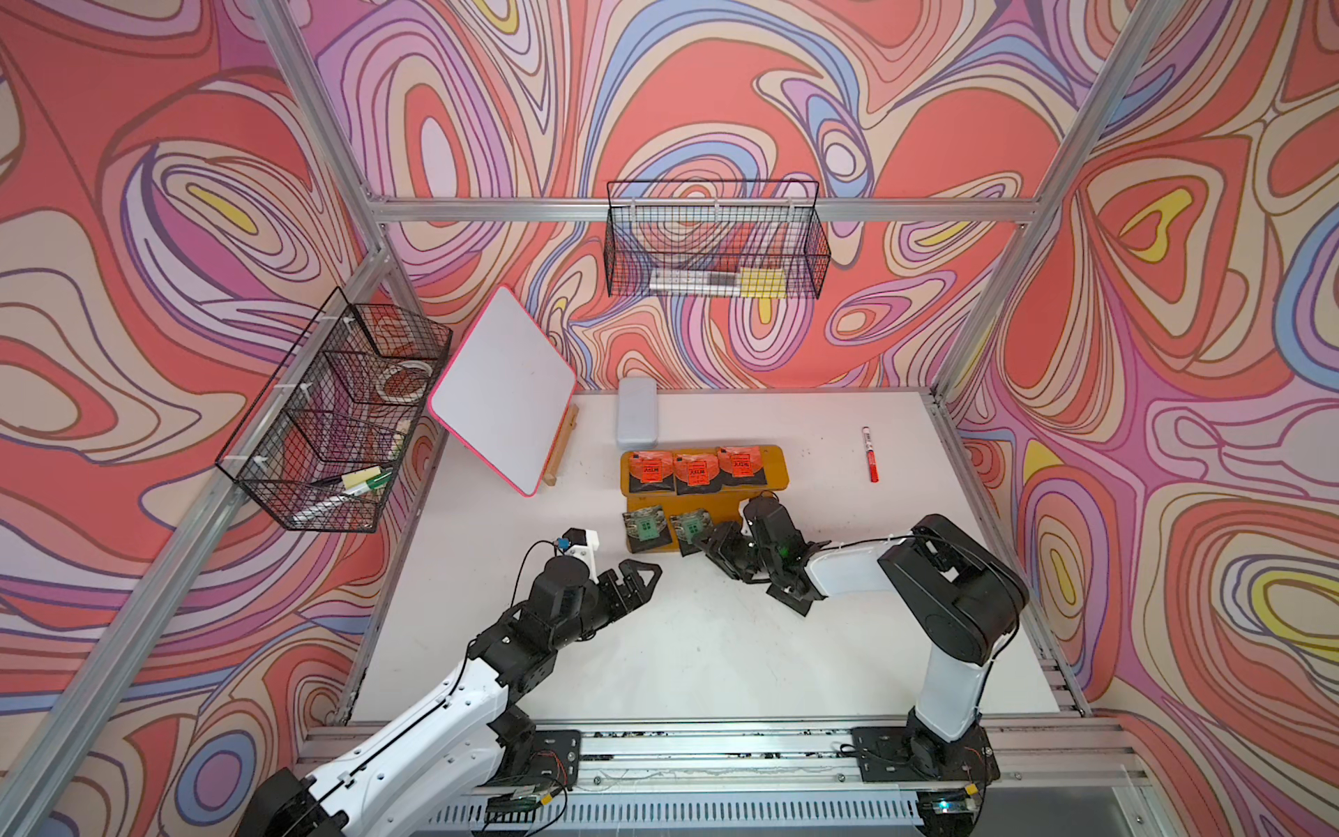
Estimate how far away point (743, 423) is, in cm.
117.6
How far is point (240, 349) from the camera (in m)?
0.659
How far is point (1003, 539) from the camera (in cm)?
102.8
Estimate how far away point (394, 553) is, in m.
1.014
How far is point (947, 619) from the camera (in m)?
0.492
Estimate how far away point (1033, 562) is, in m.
0.963
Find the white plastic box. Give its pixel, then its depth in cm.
(638, 396), 119.3 cm
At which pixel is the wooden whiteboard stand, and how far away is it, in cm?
(563, 448), 105.4 cm
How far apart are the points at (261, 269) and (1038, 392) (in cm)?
125.5
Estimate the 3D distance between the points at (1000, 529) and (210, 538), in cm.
128.6
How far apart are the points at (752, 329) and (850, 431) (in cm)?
31.6
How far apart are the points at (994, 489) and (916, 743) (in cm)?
62.5
